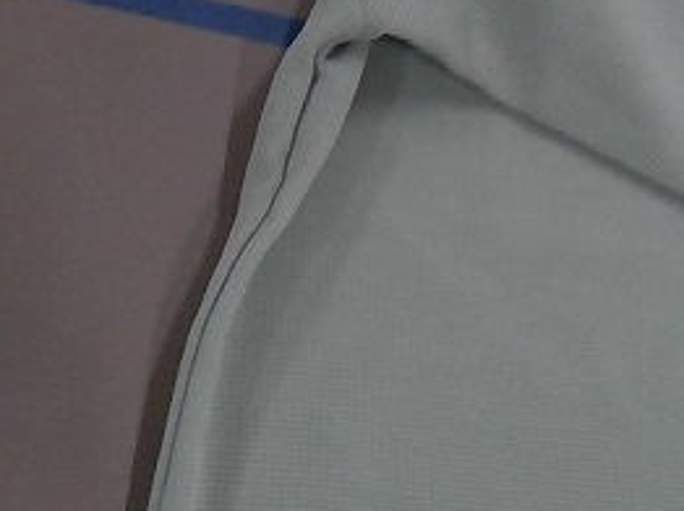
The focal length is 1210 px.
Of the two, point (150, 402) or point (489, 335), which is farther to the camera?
point (489, 335)

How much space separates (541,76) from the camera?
0.376m

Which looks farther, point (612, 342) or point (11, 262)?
point (612, 342)

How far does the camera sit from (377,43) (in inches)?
14.61

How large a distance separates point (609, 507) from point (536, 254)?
0.078 meters

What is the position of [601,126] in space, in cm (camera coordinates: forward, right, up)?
(37.7, 8.1, 4.0)

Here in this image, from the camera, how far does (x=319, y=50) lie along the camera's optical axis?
0.354m

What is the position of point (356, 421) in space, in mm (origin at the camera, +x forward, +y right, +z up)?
(338, 4, -46)

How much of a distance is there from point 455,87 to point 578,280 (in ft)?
0.229

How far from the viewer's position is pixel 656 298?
1.206ft

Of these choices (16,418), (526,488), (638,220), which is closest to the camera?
(16,418)

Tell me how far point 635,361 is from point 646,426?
2.0cm

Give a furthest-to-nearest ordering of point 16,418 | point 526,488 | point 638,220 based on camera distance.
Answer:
1. point 638,220
2. point 526,488
3. point 16,418

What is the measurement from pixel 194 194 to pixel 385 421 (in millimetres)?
83

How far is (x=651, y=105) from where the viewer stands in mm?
382

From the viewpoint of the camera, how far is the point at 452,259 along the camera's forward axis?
35.7cm

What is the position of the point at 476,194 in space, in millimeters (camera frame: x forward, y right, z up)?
(364, 40, 18)

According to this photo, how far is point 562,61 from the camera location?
0.379 metres

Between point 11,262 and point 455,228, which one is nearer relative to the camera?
point 11,262

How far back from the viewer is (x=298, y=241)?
349 mm

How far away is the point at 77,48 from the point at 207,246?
6.7 centimetres

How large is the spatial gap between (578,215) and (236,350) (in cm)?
11.3

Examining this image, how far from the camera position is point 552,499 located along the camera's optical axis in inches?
13.53
